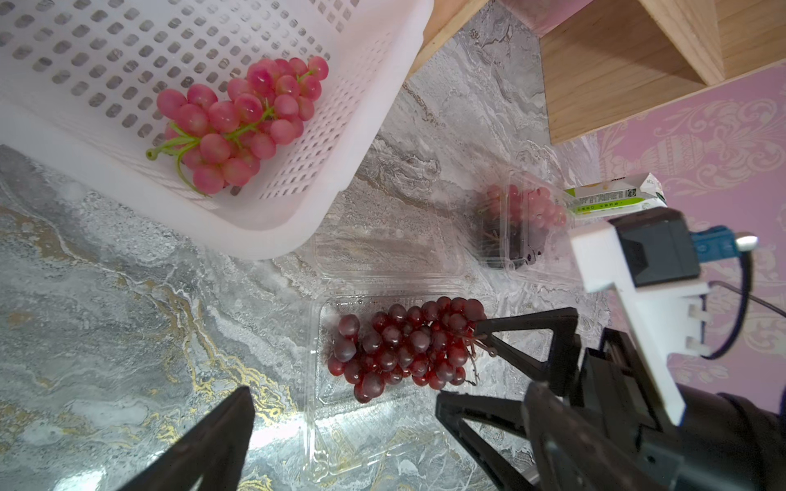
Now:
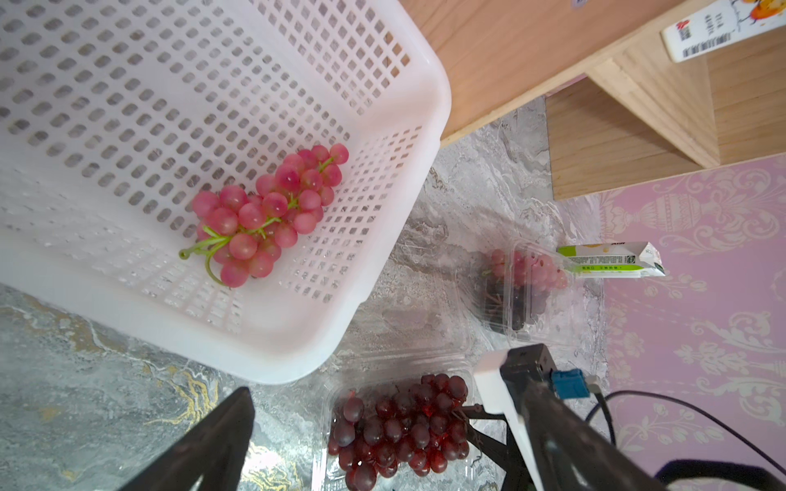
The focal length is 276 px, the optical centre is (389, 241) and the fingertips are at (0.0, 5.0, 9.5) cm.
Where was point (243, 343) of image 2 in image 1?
[215, 216]
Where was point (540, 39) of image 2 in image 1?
out of view
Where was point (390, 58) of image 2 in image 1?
out of view
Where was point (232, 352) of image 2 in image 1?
[204, 226]
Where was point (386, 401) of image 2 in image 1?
[382, 316]
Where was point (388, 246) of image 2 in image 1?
[368, 137]
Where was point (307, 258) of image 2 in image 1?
[287, 169]
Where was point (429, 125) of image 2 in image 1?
[407, 22]
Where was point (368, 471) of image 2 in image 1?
[375, 377]
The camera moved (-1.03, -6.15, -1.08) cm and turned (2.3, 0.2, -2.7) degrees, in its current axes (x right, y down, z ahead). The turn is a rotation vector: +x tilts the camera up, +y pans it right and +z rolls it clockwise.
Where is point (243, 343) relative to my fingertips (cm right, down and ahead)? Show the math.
Match in image 1: (215, 216)
Lens distortion: small
Corrected for the turn = (215, 216) rotated by (-2.3, -0.2, 2.7) degrees = (215, 219)
Parallax in y = 219 - 343 = -124 px
Pixels from centre = 219 - 241 = -22 px
Depth = (focal length * move down - pixels from centre * move ahead) / parallax = (276 * (-6.15) - (-22) * (-1.08)) / (-124) = (-1697.4 - 23.76) / (-124) = -1721.16 / (-124) = 13.9 cm
Right of the camera: about -7.4 cm
Down from the camera: about 4.8 cm
From the fingertips = (right, down, depth) - fingertips = (-7.4, 4.8, 13.9) - (0.0, 5.0, 9.5) = (-7.4, -0.2, 4.4) cm
Between the fingers? no
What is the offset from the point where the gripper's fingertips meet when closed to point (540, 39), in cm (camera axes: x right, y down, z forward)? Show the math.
Match in image 1: out of view, so can't triangulate
Depth: about 18.4 cm
Right of the camera: about 10.1 cm
Down from the camera: about -12.6 cm
From the fingertips = (right, down, depth) - fingertips = (10.1, -12.6, 18.4) - (0.0, 5.0, 9.5) = (10.1, -17.6, 8.9) cm
Between the fingers? no
